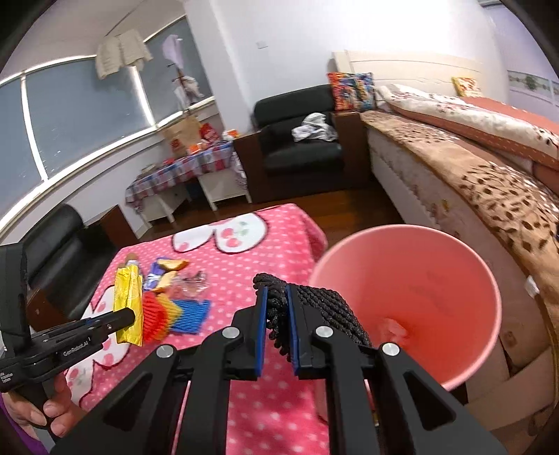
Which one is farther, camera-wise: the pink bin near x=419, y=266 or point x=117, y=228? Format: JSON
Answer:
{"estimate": "point x=117, y=228"}
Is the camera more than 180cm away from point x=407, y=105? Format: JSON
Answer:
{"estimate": false}
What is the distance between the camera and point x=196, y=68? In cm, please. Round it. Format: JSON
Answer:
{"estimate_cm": 158}
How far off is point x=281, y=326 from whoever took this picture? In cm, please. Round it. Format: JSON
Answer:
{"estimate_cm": 10}
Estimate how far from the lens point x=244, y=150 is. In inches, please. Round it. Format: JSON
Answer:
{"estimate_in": 56}
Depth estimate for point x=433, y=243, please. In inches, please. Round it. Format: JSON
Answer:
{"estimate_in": 9}
